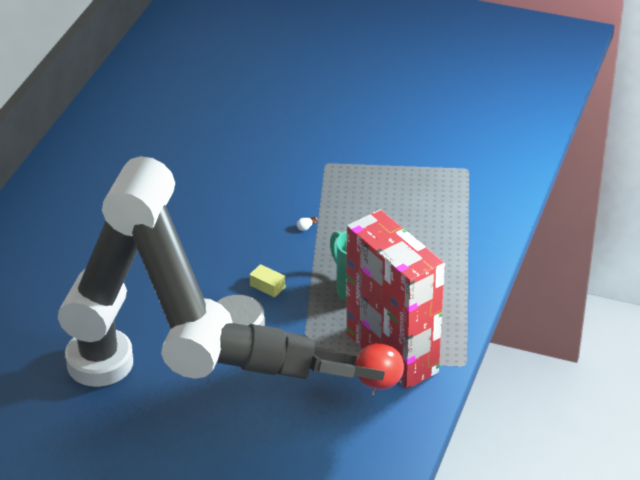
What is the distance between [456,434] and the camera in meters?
3.692

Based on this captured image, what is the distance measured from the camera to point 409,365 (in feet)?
8.151

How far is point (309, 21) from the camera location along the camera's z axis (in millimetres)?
3285

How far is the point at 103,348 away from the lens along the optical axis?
250.2 cm

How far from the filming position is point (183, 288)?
2.297 metres

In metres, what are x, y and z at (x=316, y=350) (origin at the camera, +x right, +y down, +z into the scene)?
(-0.005, 0.159, 2.417)

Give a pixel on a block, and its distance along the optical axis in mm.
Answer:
(267,280), 2669 mm

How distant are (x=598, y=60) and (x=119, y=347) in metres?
1.159

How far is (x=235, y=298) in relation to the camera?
2.621 meters

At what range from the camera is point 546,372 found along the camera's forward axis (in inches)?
151.02

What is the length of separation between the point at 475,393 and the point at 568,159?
610 mm

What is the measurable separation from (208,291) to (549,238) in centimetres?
118.7

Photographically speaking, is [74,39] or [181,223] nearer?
[181,223]

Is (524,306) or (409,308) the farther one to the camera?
(524,306)

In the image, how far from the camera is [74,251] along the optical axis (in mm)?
2764

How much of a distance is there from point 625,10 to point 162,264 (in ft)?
5.179

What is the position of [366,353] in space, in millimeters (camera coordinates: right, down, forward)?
(66, 161, 2388)

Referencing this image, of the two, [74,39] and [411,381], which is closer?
[411,381]
